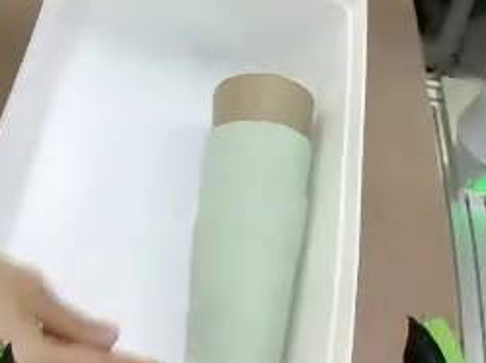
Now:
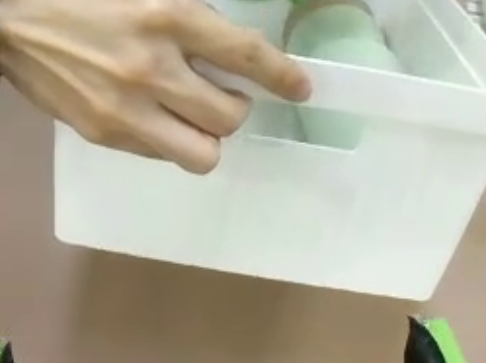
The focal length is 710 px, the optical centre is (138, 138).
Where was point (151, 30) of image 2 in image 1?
moved
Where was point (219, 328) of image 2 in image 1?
out of view
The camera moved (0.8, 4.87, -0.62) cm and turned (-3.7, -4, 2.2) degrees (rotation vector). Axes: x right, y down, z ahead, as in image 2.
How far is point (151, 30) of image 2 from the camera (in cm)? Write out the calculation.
Match in image 1: it moved, so can't triangulate
Depth by eye ≈ 28.2 cm
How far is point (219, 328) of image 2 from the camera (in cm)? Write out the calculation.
Match in image 1: out of view, so can't triangulate
Depth by eye ≈ 53.1 cm
